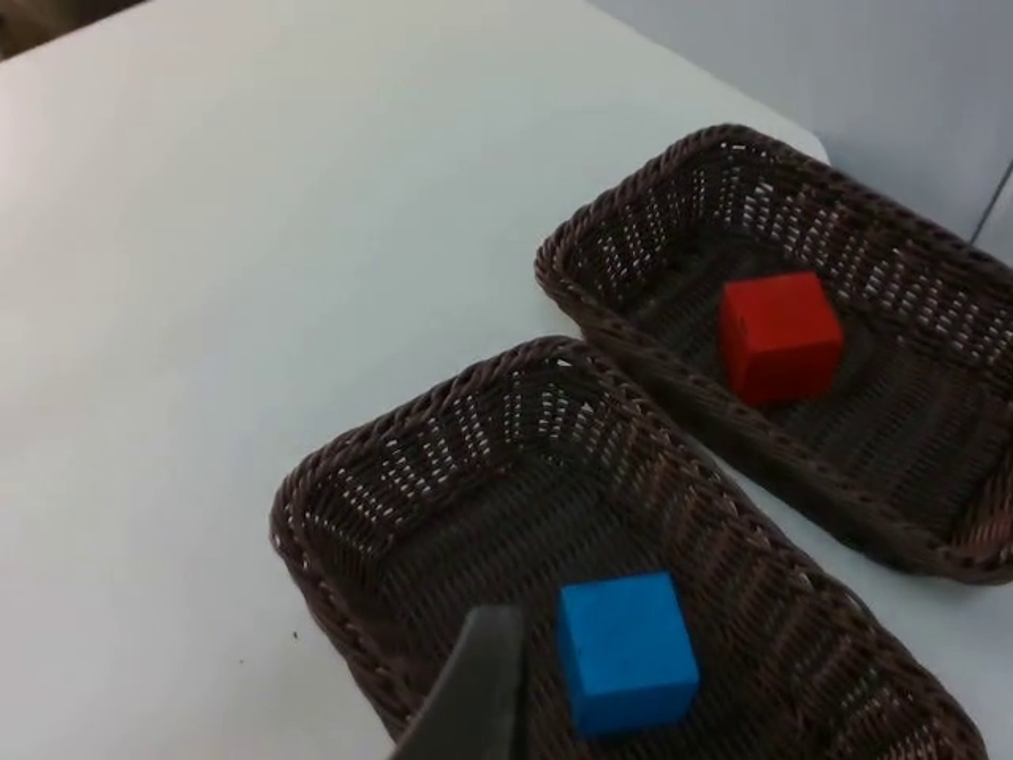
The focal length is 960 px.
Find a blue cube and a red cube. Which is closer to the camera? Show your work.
Blue cube: pixel (630, 673), depth ~ 39.7 cm
Red cube: pixel (782, 336), depth ~ 50.2 cm
Depths: 39.7 < 50.2
Closer to the camera: blue cube
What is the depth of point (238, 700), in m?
0.452
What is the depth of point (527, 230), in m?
0.643
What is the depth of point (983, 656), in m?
0.470
